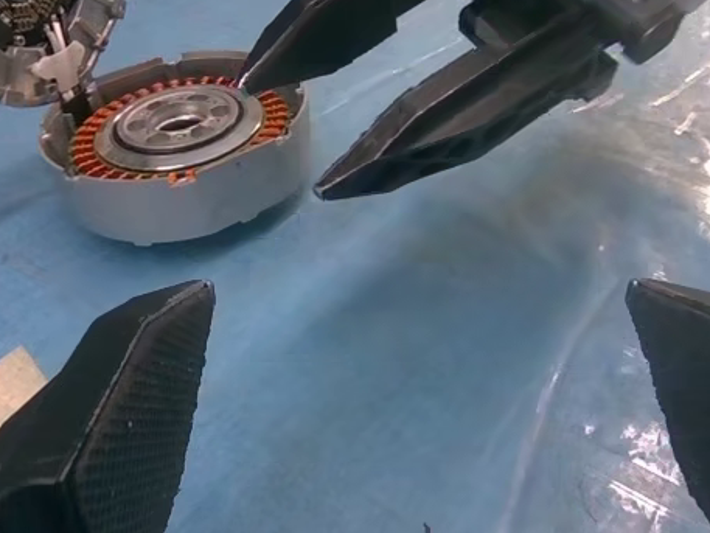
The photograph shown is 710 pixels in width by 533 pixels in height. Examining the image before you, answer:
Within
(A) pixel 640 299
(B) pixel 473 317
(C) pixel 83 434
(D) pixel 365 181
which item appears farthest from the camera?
(B) pixel 473 317

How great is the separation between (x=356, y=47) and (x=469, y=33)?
33 millimetres

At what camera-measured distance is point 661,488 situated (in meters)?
0.136

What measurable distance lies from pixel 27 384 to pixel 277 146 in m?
0.105

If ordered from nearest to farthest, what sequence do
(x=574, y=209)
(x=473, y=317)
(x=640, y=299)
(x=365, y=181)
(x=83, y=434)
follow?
(x=83, y=434) < (x=640, y=299) < (x=365, y=181) < (x=473, y=317) < (x=574, y=209)

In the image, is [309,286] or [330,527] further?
[309,286]

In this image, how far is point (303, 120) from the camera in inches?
8.60

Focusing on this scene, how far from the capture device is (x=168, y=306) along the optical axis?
88mm

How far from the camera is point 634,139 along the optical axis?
243 millimetres

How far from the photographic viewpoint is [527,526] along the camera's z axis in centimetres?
13.2

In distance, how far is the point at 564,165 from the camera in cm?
23.2

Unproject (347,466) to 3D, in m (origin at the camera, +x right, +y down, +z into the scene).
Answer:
(-0.002, 0.047, 0.146)

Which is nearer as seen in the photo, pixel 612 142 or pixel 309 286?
pixel 309 286

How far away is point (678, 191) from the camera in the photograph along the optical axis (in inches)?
8.48

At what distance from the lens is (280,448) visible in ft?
0.495

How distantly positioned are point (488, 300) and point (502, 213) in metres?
0.043

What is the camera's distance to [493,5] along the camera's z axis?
16.8 centimetres

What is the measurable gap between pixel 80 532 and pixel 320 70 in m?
0.140

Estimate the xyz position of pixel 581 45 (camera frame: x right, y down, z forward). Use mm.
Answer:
(56, -54, 148)

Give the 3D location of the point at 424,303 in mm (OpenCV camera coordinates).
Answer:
(21, 11, 184)

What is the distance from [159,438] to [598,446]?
0.106 metres

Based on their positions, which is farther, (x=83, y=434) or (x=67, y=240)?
(x=67, y=240)

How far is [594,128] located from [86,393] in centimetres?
23.5
